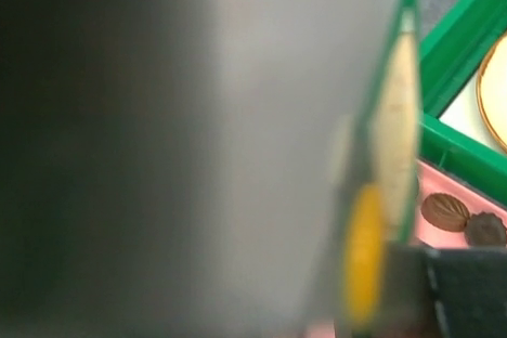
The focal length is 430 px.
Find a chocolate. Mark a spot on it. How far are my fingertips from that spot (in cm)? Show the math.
Where the fingertips would meet: at (303, 174), depth ≈ 14.9 cm
Chocolate: at (444, 211), depth ≈ 30.3 cm
Forward = object depth − fingertip depth = 30.3 − 14.9 = 15.4 cm
Right of the fingertips ≈ 9.9 cm
Down from the fingertips ≈ 4.8 cm
Straight-line distance = √(forward² + right² + down²) = √(15.4² + 9.9² + 4.8²) = 18.9 cm
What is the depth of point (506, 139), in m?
0.311
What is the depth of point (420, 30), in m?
0.425
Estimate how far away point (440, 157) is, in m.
0.316
